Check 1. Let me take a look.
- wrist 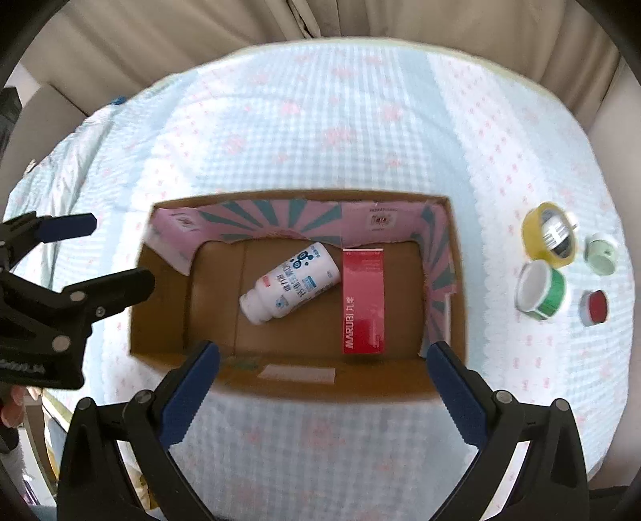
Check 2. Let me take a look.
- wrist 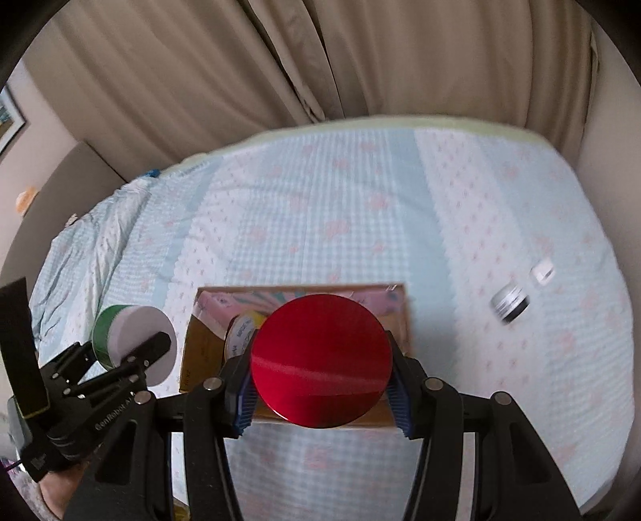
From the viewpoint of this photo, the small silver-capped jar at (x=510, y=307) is 26.0 centimetres away.
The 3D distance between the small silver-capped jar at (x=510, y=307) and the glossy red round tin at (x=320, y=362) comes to 31.1 centimetres.
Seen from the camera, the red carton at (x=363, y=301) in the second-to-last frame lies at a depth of 21.1 centimetres.
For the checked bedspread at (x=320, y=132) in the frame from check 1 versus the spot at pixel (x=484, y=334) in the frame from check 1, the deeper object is the checked bedspread at (x=320, y=132) in the frame from check 1.
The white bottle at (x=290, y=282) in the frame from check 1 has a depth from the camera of 22.0 centimetres.
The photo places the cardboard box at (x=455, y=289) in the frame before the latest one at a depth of 16.4 centimetres.
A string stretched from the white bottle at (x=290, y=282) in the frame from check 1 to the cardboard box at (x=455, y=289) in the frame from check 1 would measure 13.9 centimetres.
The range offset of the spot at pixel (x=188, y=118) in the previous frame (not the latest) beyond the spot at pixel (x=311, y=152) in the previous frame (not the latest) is 5.7 centimetres.
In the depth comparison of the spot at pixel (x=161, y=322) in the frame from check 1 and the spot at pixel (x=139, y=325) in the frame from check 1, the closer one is the spot at pixel (x=139, y=325) in the frame from check 1.
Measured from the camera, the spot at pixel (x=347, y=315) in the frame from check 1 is 21.0 centimetres away.
